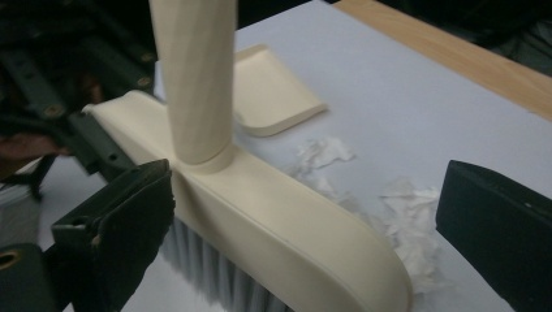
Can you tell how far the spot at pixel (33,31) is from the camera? About 13.9 centimeters.
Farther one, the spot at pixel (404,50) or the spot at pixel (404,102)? The spot at pixel (404,50) is more distant.
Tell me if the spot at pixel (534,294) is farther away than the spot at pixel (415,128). Nope.
